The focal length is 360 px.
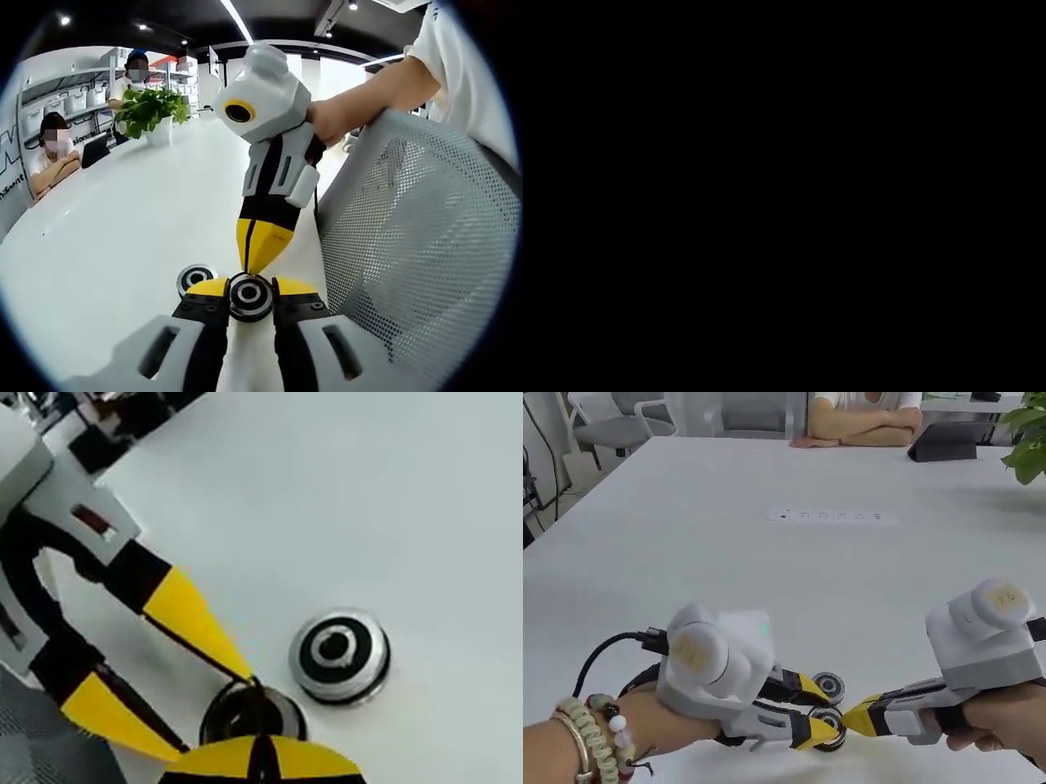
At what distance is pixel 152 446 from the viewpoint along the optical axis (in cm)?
51.8

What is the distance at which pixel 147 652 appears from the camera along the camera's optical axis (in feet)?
0.734

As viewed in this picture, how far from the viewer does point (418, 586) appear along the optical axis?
0.168 m

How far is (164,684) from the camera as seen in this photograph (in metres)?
0.200

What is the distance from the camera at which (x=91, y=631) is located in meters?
0.266

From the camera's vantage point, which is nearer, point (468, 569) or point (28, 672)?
point (28, 672)

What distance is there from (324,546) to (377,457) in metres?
0.092

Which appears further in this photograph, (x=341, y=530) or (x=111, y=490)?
(x=111, y=490)

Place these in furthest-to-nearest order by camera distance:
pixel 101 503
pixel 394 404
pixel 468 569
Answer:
pixel 394 404 → pixel 468 569 → pixel 101 503

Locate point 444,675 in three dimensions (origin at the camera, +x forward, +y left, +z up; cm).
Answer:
(13.6, -7.6, -3.8)

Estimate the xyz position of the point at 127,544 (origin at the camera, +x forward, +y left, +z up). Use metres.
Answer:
(0.133, 0.052, 0.016)

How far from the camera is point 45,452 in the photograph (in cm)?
13.0

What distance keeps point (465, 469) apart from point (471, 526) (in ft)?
0.174

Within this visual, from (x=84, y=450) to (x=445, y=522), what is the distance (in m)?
3.826

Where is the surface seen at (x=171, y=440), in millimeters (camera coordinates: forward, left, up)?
(487, 134, 215)

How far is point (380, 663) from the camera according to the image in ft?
0.451

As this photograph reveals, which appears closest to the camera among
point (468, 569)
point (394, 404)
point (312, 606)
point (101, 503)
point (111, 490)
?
point (101, 503)

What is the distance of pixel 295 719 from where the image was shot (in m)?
0.139

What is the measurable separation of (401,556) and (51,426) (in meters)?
3.969

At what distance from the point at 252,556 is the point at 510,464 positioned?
185 mm

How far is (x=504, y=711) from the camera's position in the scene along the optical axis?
11.3 cm

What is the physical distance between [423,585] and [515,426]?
6.45 inches

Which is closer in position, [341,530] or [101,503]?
[101,503]
